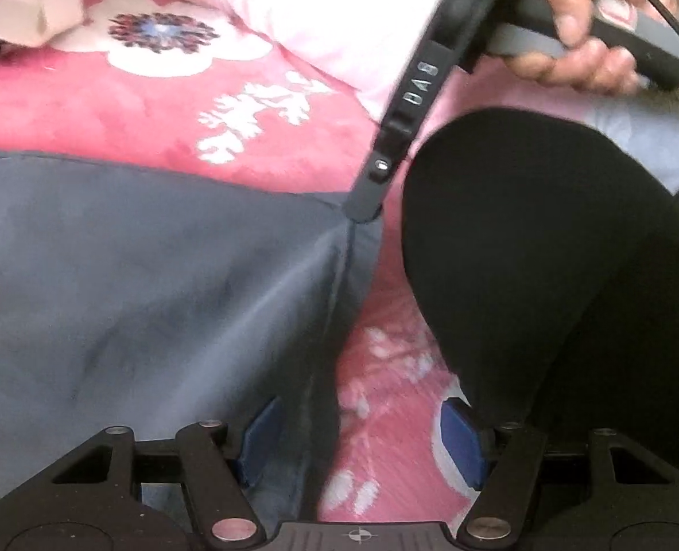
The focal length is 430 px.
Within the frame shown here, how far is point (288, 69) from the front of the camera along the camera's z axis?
14.84 inches

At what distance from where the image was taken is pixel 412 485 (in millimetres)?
198

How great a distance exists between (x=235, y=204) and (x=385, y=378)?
0.13 metres

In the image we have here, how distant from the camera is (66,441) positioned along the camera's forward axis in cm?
13.8

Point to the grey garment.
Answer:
[120, 294]

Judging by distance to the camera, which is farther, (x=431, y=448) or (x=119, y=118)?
(x=119, y=118)

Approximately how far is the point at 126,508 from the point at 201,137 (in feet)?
0.86

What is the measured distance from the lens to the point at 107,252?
186 mm

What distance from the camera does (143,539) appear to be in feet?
0.17

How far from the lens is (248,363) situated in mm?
184

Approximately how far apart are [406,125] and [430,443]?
0.523 ft

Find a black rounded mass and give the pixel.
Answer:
(562, 283)

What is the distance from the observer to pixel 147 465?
3.48 inches

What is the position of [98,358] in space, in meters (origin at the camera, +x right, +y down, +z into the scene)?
(-0.104, 0.034, 0.161)

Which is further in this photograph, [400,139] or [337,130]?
[337,130]

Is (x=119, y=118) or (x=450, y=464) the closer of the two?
(x=450, y=464)

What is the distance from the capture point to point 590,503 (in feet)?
0.19

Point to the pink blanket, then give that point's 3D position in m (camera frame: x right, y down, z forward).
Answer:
(269,117), at (-0.055, -0.124, 0.317)

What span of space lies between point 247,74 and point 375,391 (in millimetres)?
295

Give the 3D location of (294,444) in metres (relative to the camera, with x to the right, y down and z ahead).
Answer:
(-0.021, 0.077, 0.184)
